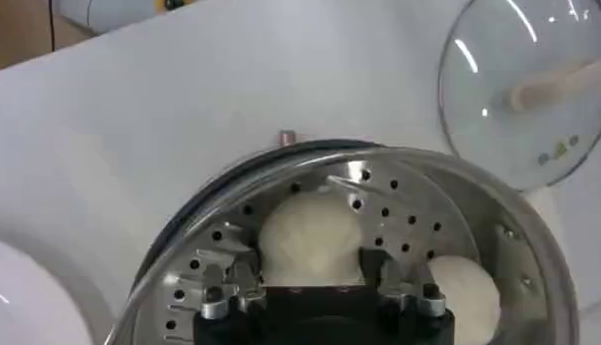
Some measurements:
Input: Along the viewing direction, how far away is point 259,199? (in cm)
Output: 22.4
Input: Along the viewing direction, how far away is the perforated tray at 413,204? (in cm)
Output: 25.6
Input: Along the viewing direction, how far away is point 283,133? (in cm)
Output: 36.9
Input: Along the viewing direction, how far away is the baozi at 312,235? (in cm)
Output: 18.6
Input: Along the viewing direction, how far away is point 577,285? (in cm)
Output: 51.2
